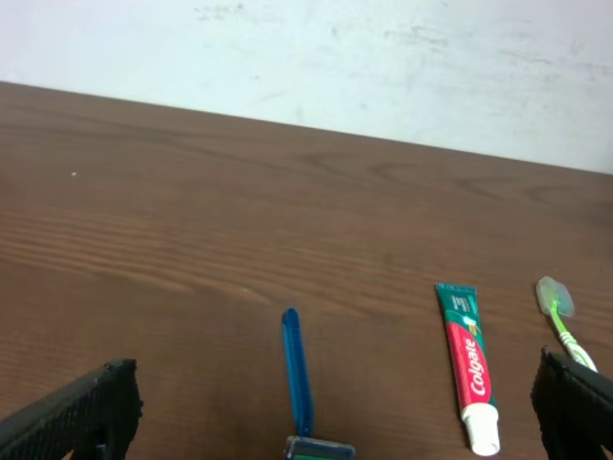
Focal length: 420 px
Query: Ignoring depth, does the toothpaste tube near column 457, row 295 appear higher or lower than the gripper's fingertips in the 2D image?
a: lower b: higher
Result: b
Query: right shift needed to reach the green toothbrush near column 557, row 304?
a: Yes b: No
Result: a
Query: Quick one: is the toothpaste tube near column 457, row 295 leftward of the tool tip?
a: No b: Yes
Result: a
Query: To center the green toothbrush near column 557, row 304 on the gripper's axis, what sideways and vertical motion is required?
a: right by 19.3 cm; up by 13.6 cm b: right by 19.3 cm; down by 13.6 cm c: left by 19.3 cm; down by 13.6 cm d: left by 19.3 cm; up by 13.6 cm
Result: b
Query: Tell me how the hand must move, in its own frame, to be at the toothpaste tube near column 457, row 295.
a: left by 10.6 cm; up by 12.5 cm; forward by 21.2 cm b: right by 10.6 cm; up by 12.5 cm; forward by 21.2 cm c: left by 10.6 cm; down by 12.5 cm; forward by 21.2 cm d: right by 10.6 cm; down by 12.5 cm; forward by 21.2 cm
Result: d
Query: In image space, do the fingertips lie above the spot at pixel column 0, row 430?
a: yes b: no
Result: a
